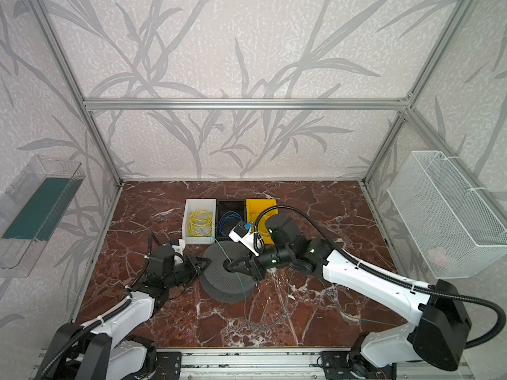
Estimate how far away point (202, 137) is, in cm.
110.2
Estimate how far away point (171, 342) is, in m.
0.802
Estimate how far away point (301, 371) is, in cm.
74.7
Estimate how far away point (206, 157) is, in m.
1.187
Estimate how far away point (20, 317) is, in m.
0.713
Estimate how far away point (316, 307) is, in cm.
86.6
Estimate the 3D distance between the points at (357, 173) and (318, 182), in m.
0.202
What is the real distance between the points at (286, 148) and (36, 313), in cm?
106.8
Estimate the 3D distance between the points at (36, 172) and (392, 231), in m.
1.315
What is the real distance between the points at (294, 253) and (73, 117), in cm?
89.6
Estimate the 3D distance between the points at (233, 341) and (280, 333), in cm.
15.0
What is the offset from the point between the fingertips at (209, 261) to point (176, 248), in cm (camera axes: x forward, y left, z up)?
-4.1, 9.8, 4.9
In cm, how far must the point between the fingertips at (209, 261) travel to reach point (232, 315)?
18.7
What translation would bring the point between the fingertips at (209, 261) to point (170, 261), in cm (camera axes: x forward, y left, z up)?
-16.7, 8.8, 3.7
